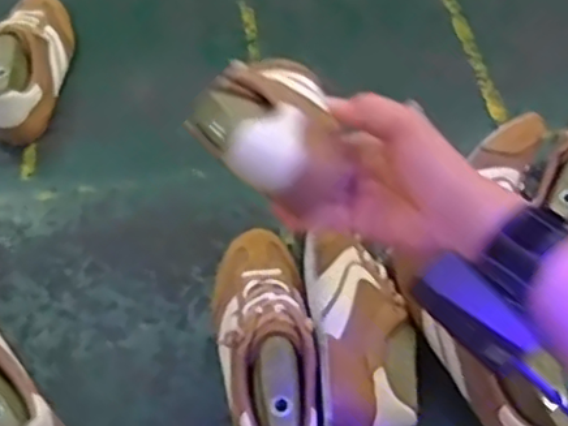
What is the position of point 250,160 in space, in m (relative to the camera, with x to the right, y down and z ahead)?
(-0.020, -0.032, 0.470)

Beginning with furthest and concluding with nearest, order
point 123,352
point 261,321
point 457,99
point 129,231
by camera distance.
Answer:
1. point 457,99
2. point 129,231
3. point 123,352
4. point 261,321

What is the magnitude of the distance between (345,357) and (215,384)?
0.125 metres

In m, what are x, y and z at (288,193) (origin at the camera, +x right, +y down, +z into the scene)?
(0.003, -0.012, 0.482)

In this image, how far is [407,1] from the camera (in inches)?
38.15

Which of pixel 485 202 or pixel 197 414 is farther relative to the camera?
pixel 197 414

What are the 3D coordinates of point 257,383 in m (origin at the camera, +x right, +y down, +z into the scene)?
(-0.021, 0.134, 0.602)

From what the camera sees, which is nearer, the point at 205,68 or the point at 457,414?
the point at 457,414

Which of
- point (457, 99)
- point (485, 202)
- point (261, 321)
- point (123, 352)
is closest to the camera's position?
point (485, 202)

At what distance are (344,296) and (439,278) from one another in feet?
0.774

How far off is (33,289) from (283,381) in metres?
0.296

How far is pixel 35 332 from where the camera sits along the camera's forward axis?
718 mm

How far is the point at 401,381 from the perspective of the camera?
2.080ft

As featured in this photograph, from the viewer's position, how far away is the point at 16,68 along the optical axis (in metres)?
0.847

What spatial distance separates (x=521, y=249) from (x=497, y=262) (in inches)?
0.65

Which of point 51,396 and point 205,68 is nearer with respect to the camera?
point 51,396

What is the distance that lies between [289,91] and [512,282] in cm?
21.0

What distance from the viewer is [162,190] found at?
819 mm

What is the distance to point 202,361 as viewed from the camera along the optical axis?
694 mm

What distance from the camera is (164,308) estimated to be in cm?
73.1

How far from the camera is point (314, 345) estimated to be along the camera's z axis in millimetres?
627

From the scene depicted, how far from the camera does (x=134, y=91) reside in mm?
910

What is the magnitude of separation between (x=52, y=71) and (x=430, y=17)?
0.467m
